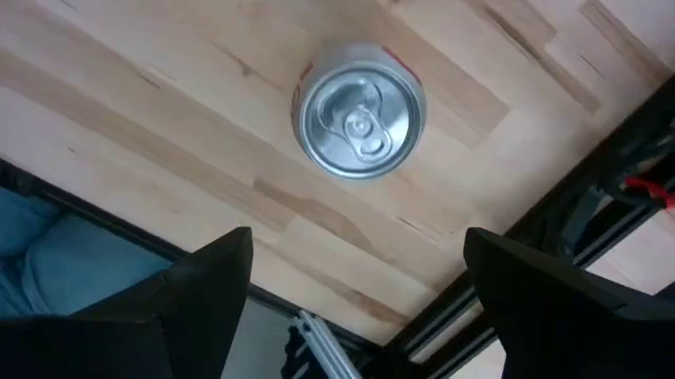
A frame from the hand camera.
Between pixel (155,70) and the silver can at (359,111), the distance is 19.1 centimetres.
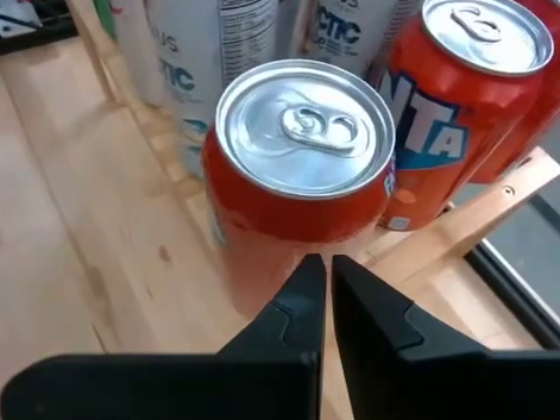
Between the orange can at (276,246) and pixel (470,173), the distance is 11.5 centimetres.
